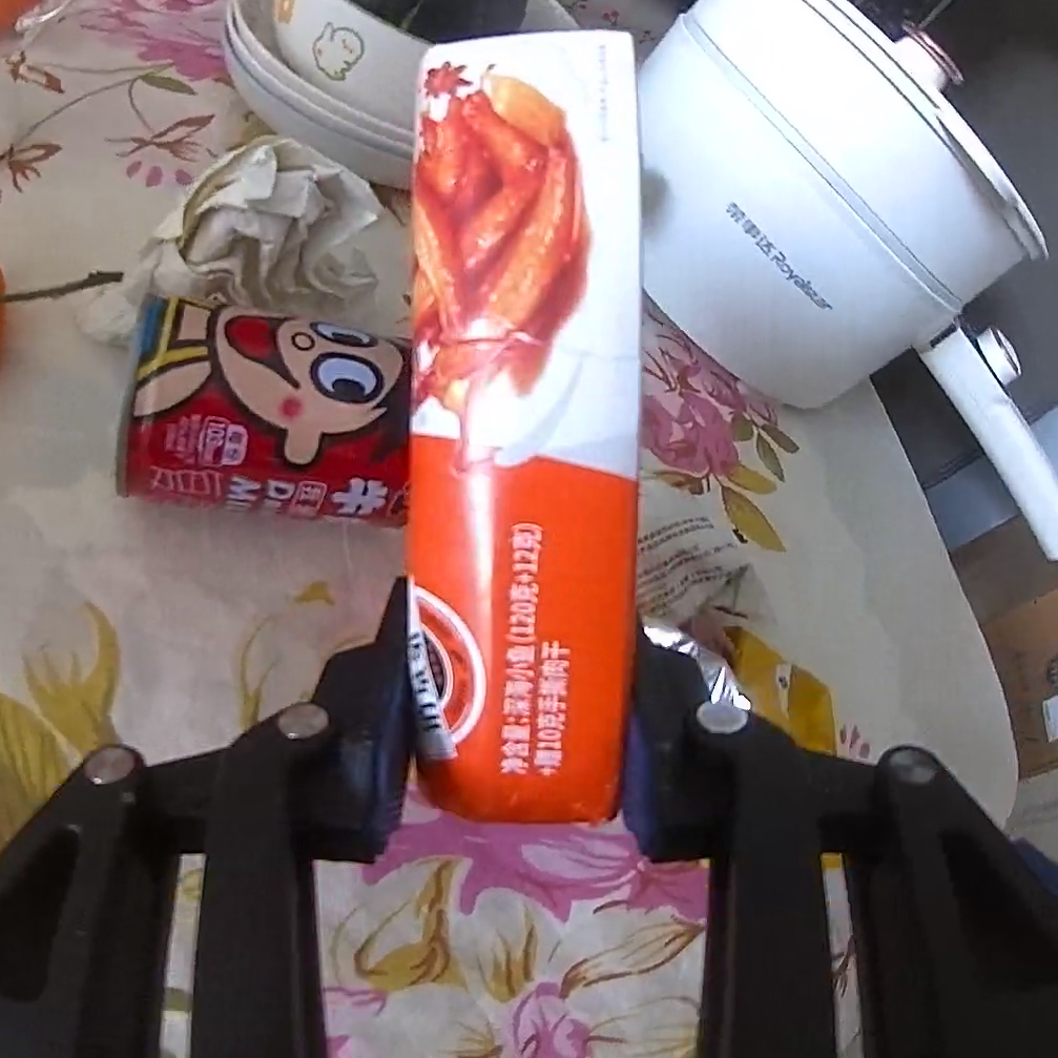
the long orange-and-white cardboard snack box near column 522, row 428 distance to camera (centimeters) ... 9
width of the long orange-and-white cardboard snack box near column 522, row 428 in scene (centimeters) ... 3
